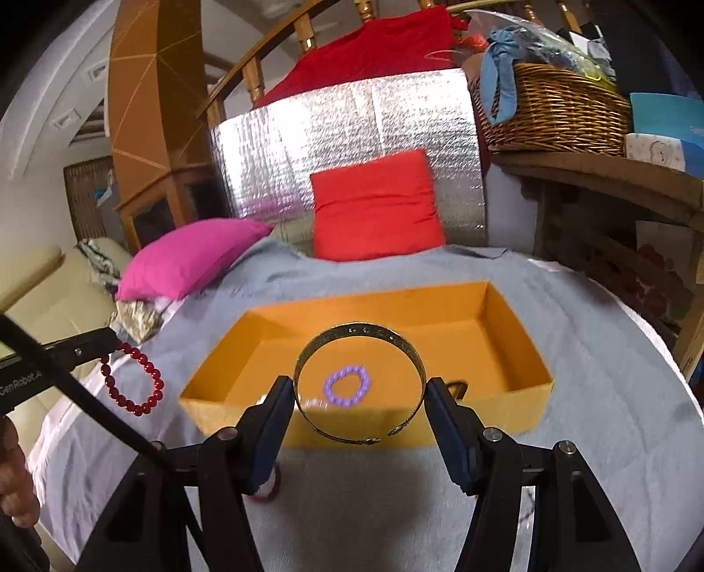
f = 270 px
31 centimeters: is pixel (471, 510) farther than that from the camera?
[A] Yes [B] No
[B]
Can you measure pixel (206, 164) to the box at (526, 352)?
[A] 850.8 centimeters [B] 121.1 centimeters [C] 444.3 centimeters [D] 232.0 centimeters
[B]
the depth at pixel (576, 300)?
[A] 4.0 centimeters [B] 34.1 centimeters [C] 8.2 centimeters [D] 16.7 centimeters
[B]
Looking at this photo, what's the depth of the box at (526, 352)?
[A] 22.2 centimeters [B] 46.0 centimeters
[A]
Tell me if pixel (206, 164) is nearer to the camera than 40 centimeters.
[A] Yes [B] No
[B]
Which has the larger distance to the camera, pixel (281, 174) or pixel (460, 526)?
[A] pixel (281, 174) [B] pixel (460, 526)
[A]
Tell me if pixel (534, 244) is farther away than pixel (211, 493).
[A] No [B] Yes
[B]
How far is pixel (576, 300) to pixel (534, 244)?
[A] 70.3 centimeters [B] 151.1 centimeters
[A]
